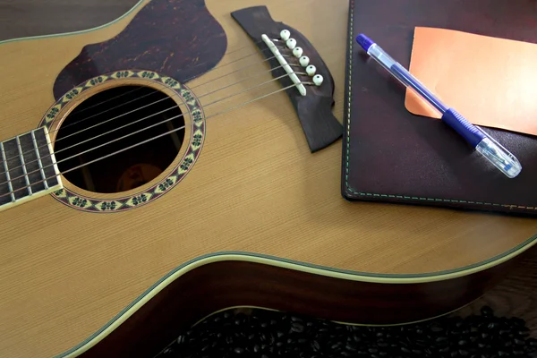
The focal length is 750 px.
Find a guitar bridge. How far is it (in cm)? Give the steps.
Pixel: (304, 58)
Opposite edges: (254, 6), (335, 140)
Size in pixels = √((335 - 254)² + (140 - 6)²) = 157 px
Physical size ≈ 11.7 cm
Distance = focal length × physical size / size in pixels = 750 × 11.7 / 157 = 55.9 cm
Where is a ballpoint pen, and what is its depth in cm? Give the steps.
Pixel: (447, 113)
Opposite edges: (358, 36), (519, 172)
Size in pixels = √((519 - 358)² + (172 - 36)²) = 211 px
Physical size ≈ 14.4 cm
Distance = focal length × physical size / size in pixels = 750 × 14.4 / 211 = 51.2 cm
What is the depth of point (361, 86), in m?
0.543
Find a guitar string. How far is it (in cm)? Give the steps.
Pixel: (156, 91)
Opposite edges: (52, 131), (288, 55)
Size in pixels = √((288 - 52)² + (131 - 55)²) = 248 px
Physical size ≈ 18.7 cm
Distance = focal length × physical size / size in pixels = 750 × 18.7 / 248 = 56.6 cm
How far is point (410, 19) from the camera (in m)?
0.569
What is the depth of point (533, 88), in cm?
53.8
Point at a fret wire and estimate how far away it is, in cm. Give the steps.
Pixel: (38, 158)
Opposite edges: (31, 131), (46, 189)
Size in pixels = √((46 - 31)² + (189 - 131)²) = 60 px
Physical size ≈ 4.4 cm
Distance = focal length × physical size / size in pixels = 750 × 4.4 / 60 = 55.0 cm
